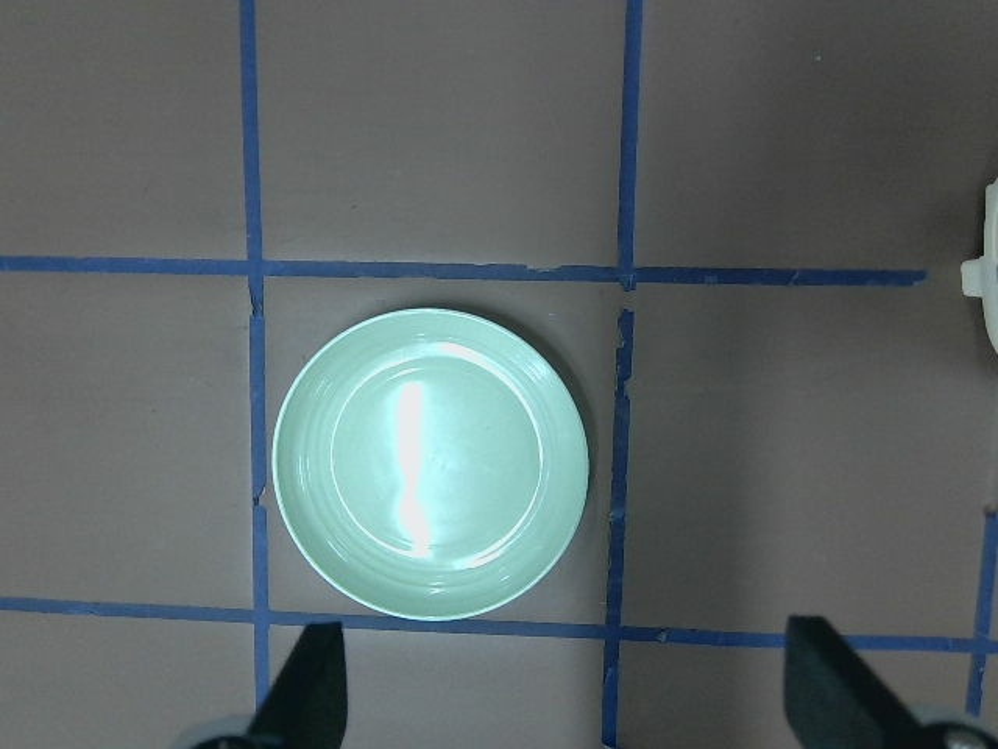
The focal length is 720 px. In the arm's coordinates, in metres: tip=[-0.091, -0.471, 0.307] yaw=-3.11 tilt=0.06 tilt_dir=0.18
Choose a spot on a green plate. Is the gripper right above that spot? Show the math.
Green plate: at (429, 462)
Where the gripper would land: (550, 410)
Gap right in the picture ≈ -0.081 m
Gap up in the picture ≈ -0.036 m
Picture right, in the arm's axes = (cos(yaw), sin(yaw)) = (cos(-3.11), sin(-3.11)) = (-1.000, -0.032)
Picture up, in the arm's axes = (-sin(yaw), cos(yaw)) = (0.032, -1.000)
Move = gap right × picture right + gap up × picture up = -0.081 × (-1.000, -0.032) + (-0.036) × (0.032, -1.000) = (0.080, 0.039) m
Goal = tip + move = (-0.091, -0.471) + (0.080, 0.039) = (-0.011, -0.432) m
Distance to move = √(0.080² + 0.039²) = 0.089 m
Lined up (within 0.02 m)? 0.089 ≥ 0.02, so no
